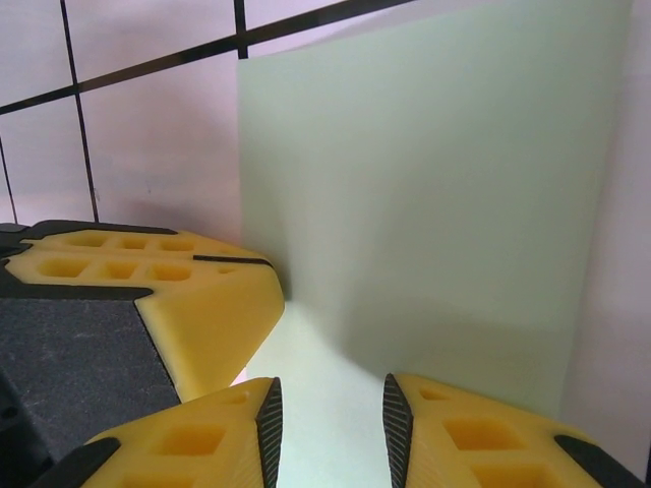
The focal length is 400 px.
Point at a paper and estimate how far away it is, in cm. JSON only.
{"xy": [423, 157], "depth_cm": 8.7}
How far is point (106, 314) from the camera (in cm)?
8.2
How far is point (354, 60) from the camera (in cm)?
9.2
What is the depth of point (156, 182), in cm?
14.7
